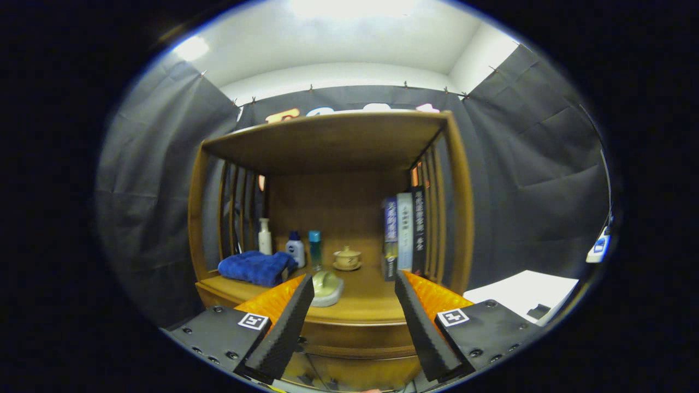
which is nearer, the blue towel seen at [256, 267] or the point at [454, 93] blue towel seen at [256, 267]
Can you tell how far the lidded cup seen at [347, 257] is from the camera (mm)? 530
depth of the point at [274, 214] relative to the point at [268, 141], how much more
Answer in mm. 309
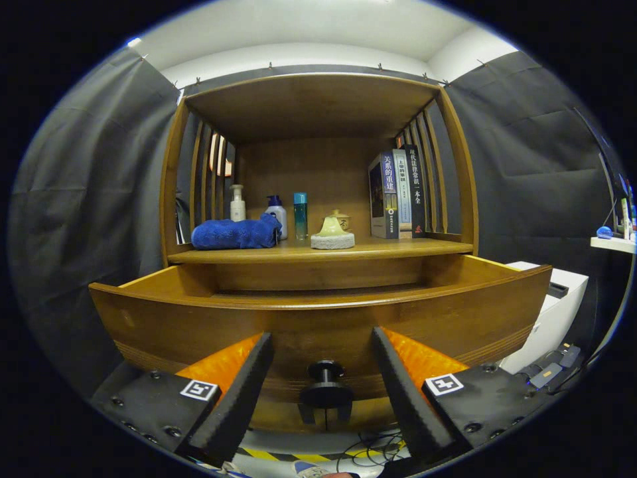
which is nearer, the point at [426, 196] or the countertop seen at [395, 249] countertop seen at [395, 249]
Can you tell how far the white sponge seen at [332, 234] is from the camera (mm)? 372
